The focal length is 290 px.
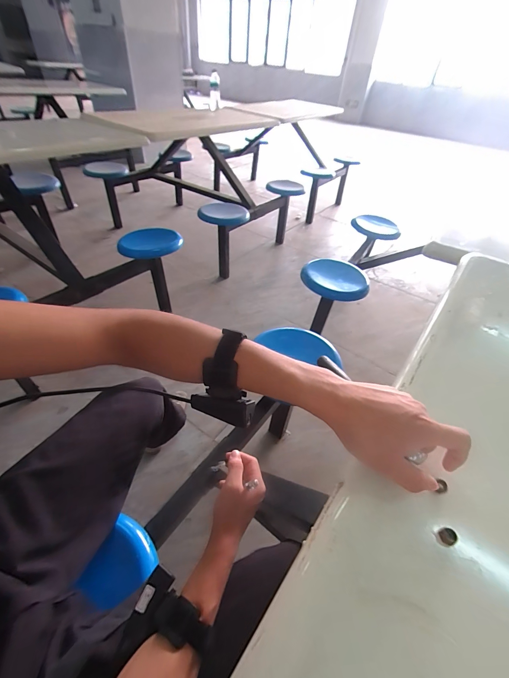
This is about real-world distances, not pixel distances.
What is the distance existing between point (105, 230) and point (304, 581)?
102.01 inches

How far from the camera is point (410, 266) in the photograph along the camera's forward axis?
2.108 m

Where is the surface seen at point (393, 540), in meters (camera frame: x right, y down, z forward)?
(0.122, 0.177, 0.257)

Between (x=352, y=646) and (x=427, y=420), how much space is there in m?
0.179

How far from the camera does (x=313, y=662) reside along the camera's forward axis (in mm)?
202

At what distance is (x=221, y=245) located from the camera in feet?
6.006

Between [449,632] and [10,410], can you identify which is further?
[10,410]

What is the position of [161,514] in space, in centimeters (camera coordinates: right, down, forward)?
(-19.5, 37.0, 61.6)

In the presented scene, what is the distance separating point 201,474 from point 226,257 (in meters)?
1.461

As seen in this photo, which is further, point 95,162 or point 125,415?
point 95,162

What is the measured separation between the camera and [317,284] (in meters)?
1.182

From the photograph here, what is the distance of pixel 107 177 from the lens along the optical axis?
211.5cm

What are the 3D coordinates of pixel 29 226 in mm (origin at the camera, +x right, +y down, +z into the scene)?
(-933, -466, 1213)

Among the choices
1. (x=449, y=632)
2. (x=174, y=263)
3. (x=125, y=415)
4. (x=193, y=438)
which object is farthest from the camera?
(x=174, y=263)

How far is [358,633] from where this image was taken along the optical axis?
0.214 metres

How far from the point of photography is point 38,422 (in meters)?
1.131

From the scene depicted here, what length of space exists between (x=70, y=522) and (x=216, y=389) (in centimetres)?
37.7

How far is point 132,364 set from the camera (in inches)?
12.83

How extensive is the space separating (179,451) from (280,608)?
3.003 feet

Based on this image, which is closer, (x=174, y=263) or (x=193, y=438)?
(x=193, y=438)

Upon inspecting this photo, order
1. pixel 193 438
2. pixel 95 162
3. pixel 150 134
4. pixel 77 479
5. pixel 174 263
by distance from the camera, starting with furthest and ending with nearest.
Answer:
pixel 95 162 → pixel 174 263 → pixel 150 134 → pixel 193 438 → pixel 77 479

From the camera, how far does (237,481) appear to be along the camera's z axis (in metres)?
0.417

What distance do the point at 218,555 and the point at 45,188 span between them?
7.289 feet
